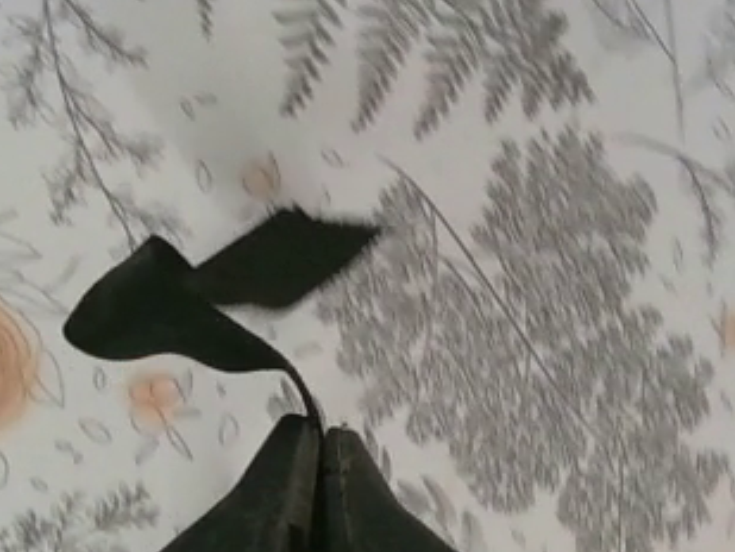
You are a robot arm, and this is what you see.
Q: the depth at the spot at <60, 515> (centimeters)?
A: That's 25.2cm.
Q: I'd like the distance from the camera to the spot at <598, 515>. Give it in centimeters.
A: It's about 29.9cm away.
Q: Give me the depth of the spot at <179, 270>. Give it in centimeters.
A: 25.0cm, roughly.
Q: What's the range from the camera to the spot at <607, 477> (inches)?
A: Close to 11.7in.
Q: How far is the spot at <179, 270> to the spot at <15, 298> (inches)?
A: About 1.7in.
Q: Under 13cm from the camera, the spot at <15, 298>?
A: No
